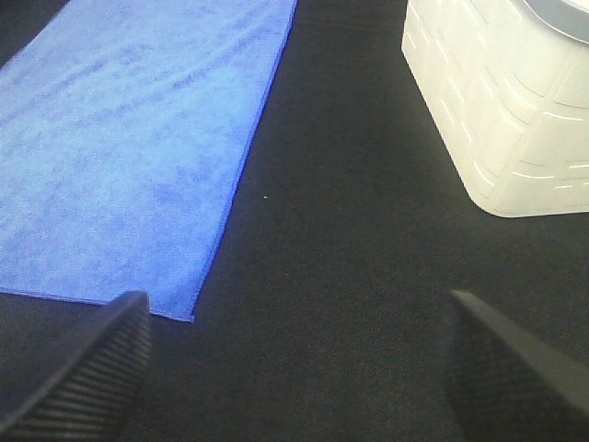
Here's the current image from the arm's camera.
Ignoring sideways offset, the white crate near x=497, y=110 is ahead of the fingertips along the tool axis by 28.3cm.
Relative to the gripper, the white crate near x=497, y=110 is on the right.
